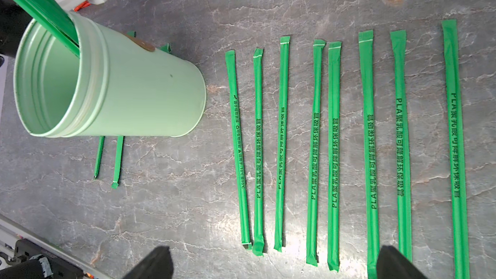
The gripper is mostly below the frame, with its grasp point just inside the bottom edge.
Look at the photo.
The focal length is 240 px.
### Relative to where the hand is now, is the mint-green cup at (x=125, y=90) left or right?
Left

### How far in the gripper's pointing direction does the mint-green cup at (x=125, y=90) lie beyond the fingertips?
15.1 cm

